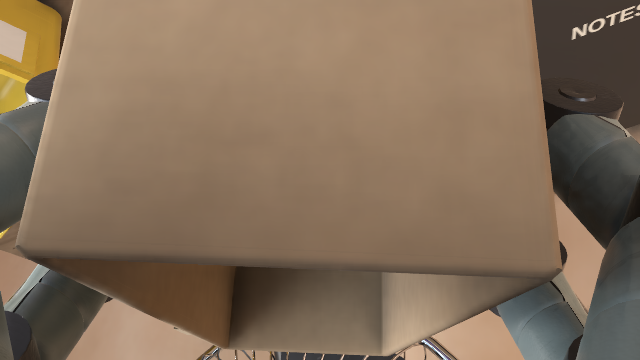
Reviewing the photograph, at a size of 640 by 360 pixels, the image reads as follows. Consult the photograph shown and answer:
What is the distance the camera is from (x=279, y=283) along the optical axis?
0.677 feet

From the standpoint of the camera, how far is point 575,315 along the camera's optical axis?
10.6 centimetres

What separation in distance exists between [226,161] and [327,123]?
0.013 metres

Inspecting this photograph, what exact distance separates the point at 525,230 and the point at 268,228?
0.029 m

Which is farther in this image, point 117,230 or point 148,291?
point 148,291

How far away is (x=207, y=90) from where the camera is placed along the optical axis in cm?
6.8

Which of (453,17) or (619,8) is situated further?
(619,8)

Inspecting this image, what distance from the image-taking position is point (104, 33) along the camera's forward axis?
7.1cm

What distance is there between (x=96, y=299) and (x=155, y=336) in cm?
69.0

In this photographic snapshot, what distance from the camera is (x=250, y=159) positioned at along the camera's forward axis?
0.212ft

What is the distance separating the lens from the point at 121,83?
6.8 cm

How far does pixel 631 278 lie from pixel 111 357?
828mm

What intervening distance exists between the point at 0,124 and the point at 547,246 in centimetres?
8.0

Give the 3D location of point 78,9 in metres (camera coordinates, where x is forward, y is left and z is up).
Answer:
(0.072, 0.031, 0.022)

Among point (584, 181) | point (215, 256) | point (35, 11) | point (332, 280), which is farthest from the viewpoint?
point (35, 11)

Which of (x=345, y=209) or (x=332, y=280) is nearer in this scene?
(x=345, y=209)

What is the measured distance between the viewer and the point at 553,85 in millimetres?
107

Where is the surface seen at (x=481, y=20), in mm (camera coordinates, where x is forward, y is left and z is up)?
(72, -21, 21)

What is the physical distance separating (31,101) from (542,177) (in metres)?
0.083

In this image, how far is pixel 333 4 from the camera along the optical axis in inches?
2.86

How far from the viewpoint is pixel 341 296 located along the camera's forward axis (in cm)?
20.5

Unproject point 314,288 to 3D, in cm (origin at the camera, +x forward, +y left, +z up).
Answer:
(20.6, 0.2, -4.0)

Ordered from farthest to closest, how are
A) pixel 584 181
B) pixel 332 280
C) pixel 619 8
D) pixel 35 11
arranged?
pixel 619 8 → pixel 35 11 → pixel 332 280 → pixel 584 181
